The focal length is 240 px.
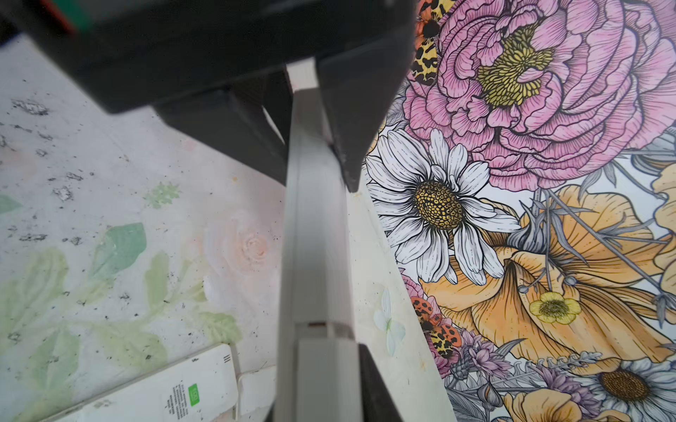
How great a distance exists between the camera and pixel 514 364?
1.565ft

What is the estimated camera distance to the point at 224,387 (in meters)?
0.22

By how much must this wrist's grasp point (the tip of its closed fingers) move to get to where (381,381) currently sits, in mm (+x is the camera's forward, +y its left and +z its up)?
(-21, -16, 5)

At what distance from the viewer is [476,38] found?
377mm

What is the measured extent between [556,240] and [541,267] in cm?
5.1

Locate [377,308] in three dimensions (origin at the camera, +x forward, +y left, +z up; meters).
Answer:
(0.453, -0.088, -0.154)

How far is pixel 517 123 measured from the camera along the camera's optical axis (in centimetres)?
37.6

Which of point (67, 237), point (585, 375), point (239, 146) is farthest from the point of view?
point (585, 375)

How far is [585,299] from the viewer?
0.39 metres

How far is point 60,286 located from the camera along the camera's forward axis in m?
0.18

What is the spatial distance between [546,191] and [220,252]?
1.604 ft

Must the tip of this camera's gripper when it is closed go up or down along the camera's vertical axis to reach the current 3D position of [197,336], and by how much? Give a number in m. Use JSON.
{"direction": "down", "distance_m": 0.054}

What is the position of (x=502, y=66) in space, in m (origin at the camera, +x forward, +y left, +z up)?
(0.368, -0.266, 0.229)

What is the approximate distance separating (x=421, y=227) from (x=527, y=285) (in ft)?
0.67

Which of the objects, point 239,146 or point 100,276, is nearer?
point 239,146

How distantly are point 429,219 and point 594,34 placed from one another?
1.057ft

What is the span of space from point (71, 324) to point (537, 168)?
0.58m

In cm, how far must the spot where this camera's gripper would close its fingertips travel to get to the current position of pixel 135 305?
20.3

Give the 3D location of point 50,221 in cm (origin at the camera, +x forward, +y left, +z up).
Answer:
(18.2, 21.7, 0.2)

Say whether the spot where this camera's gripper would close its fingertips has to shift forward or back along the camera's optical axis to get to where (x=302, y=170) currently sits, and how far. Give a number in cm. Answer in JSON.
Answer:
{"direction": "back", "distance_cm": 1.8}

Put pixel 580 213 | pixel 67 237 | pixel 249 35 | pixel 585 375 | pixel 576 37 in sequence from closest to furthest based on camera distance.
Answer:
pixel 249 35
pixel 67 237
pixel 576 37
pixel 580 213
pixel 585 375

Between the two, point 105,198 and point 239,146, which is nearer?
point 239,146

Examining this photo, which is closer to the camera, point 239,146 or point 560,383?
point 239,146

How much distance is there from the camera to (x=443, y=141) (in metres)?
0.44

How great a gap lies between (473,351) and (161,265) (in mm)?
602

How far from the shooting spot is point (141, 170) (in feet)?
0.77

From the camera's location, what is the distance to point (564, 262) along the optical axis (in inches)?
15.28
